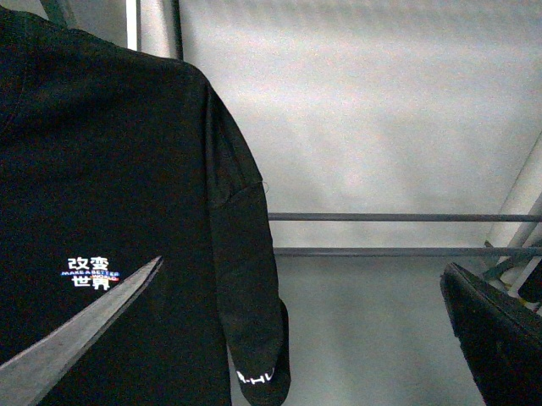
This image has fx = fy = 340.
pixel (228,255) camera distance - 14in
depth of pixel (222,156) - 12in
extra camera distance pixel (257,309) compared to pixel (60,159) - 4in
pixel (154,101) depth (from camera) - 11in
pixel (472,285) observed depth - 3in
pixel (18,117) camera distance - 10in
